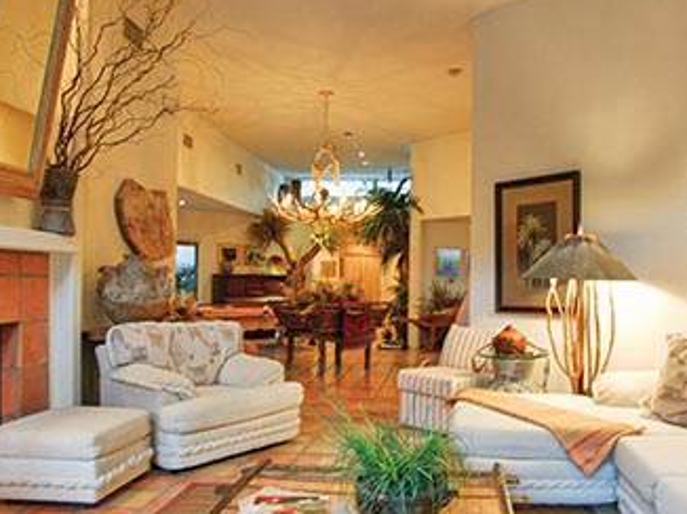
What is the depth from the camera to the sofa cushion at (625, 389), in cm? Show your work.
Edges: (592, 388), (654, 388)
True size across the line of sight ≈ 38.2 cm
Size in the image = 654 - 592 = 62 px
Focal length ≈ 570 px
Depth = focal length · true size / size in the image = 570 · 38.2 / 62 = 351.2 cm
